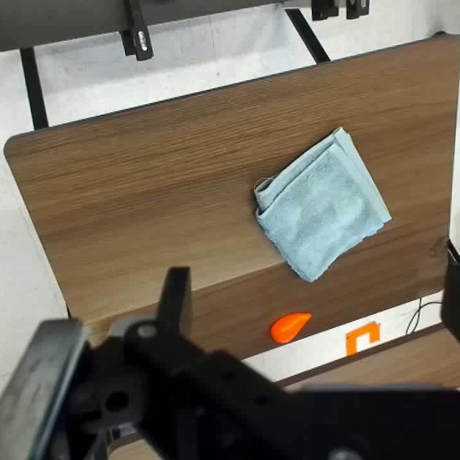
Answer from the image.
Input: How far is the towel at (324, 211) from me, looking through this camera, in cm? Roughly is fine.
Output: 70
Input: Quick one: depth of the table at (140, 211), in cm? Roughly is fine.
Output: 64
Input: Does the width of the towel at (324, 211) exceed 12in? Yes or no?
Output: No
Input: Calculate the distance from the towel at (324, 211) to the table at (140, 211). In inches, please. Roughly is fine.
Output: 11
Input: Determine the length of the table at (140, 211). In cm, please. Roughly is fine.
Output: 62
